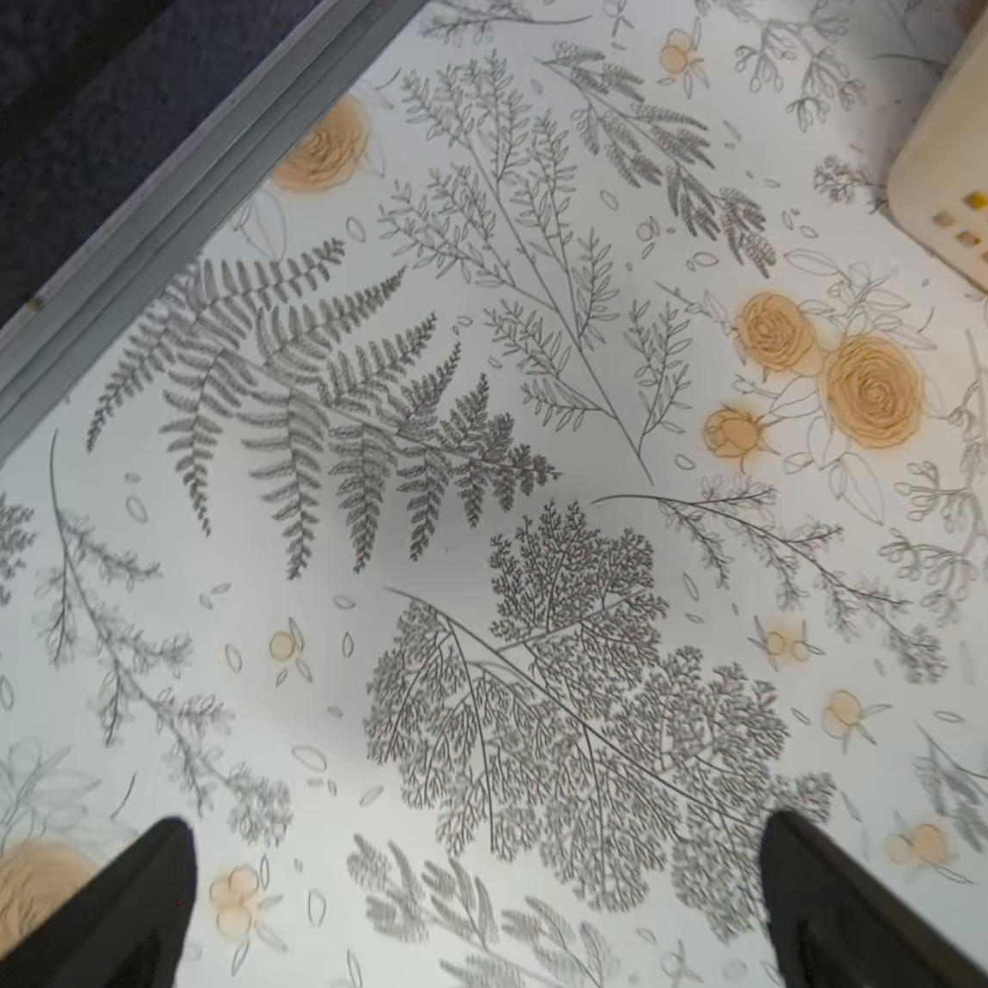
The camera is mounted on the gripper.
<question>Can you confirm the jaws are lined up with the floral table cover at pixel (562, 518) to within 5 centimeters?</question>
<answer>yes</answer>
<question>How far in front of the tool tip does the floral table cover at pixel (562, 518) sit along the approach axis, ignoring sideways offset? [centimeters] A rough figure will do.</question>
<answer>11</answer>
